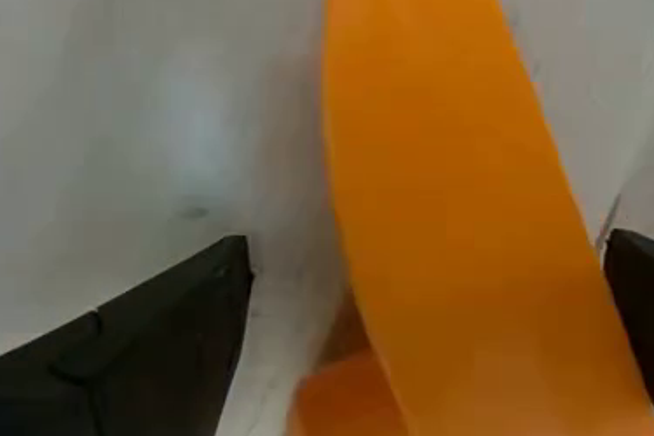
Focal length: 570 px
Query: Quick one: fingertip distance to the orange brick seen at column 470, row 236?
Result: 2.5 centimeters.
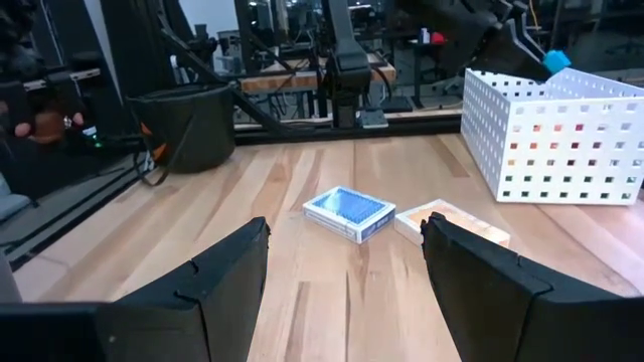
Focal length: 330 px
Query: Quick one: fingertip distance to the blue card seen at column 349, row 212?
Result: 26.7 centimeters.
